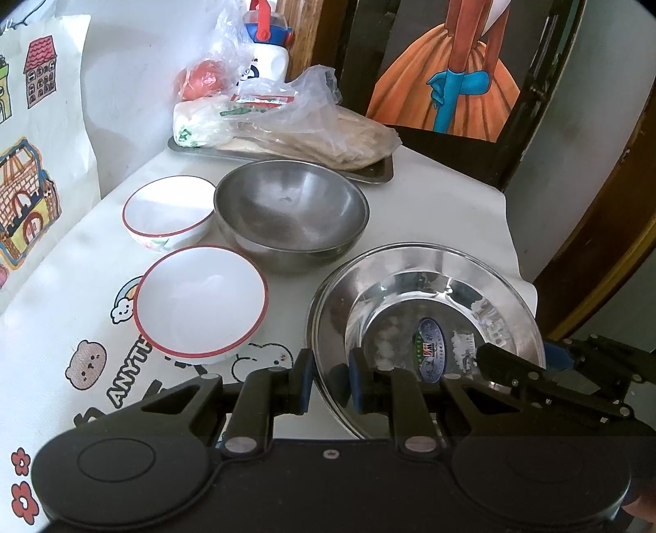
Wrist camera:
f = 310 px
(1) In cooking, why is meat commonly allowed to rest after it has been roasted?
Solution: Resting allows the meat to retain more of its juices when it is carved.
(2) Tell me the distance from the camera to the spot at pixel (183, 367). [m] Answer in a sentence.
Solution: Its depth is about 0.185 meters.
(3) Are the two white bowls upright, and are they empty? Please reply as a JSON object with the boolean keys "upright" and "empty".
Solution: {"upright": true, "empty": true}
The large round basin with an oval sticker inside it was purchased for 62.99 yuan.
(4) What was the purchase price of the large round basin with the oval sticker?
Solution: The large round basin was purchased for 62.99 yuan.
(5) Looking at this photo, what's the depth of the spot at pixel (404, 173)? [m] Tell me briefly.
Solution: Somewhere near 0.409 meters.
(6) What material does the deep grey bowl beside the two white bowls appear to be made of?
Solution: The deep grey bowl appears to be made of metal, probably stainless steel.
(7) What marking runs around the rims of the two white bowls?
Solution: A thin red line runs around the rim of each white bowl.
